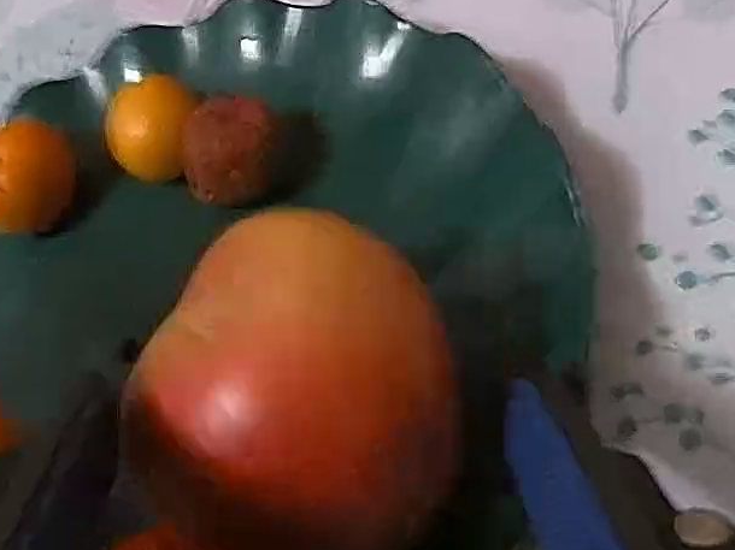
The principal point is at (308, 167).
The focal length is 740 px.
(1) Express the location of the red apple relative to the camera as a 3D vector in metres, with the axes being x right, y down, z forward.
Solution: [-0.002, 0.029, 0.106]
